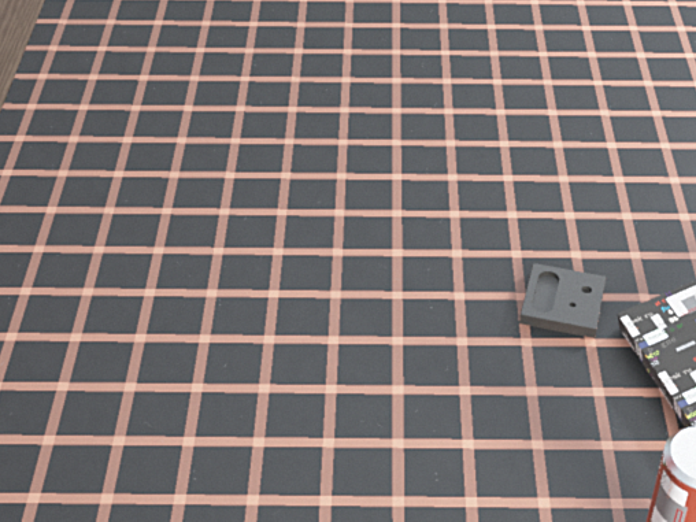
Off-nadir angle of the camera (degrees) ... 47 deg
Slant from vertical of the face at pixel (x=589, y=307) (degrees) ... 90 deg
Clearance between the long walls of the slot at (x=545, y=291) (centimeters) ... 1.9 cm
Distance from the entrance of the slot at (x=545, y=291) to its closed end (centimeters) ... 0.6 cm
